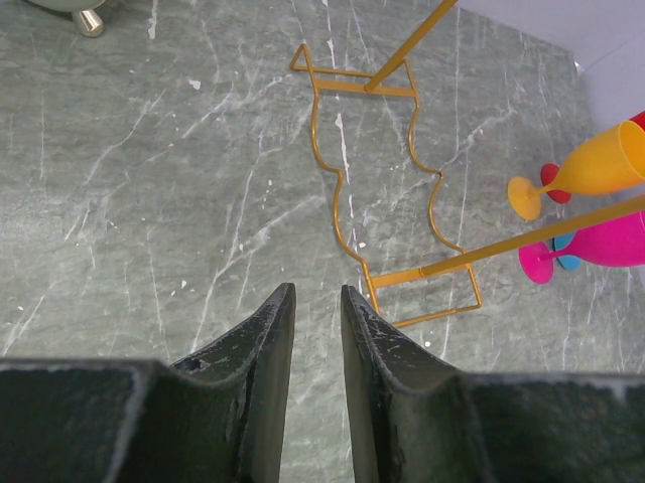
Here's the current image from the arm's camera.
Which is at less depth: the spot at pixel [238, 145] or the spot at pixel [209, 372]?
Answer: the spot at pixel [209, 372]
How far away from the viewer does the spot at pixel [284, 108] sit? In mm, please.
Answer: 472 millimetres
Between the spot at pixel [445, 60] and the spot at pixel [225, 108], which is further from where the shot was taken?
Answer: the spot at pixel [445, 60]
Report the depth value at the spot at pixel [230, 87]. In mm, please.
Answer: 447 millimetres
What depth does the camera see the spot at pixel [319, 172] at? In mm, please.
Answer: 468 millimetres
